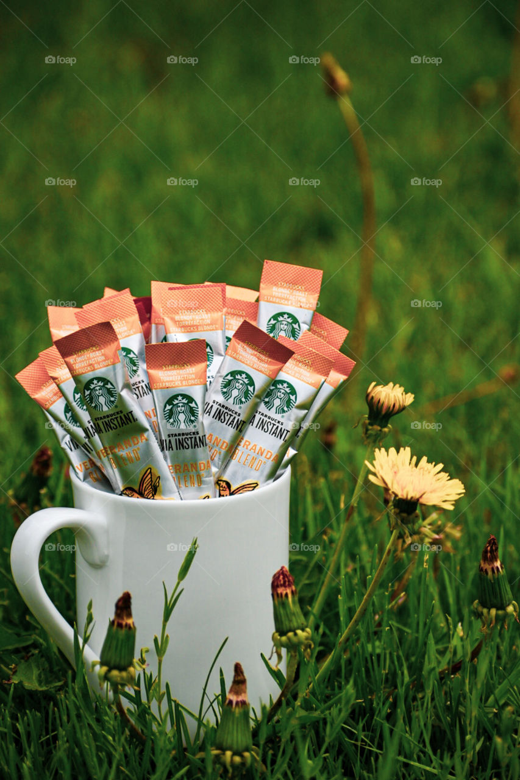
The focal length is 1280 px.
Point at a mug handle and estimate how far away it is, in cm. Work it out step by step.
Pixel: (30, 568)
Endpoints: (58, 507), (72, 665)
Size in the image = √((72 − 58)² + (665 − 507)²) = 159 px
Physical size ≈ 5.9 cm
Depth = focal length × physical size / size in the image = 1280 × 5.9 / 159 = 47.5 cm
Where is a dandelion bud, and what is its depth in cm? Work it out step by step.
Pixel: (288, 615)
Endpoints: (280, 568), (294, 652)
Size in the image = √((294 − 280)² + (652 − 568)²) = 85 px
Physical size ≈ 2.9 cm
Depth = focal length × physical size / size in the image = 1280 × 2.9 / 85 = 43.7 cm
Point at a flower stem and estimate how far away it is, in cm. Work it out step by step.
Pixel: (339, 541)
Endpoints: (311, 627), (372, 445)
Size in the image = √((372 − 311)² + (627 − 445)²) = 192 px
Physical size ≈ 8.1 cm
Depth = focal length × physical size / size in the image = 1280 × 8.1 / 192 = 54.0 cm
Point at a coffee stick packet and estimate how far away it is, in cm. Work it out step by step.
Pixel: (116, 414)
Endpoints: (80, 330), (152, 497)
Size in the image = √((152 − 80)² + (497 − 330)²) = 182 px
Physical size ≈ 6.7 cm
Depth = focal length × physical size / size in the image = 1280 × 6.7 / 182 = 47.1 cm
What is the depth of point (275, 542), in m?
0.505
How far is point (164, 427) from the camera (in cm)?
47.9
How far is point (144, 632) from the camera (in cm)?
48.6
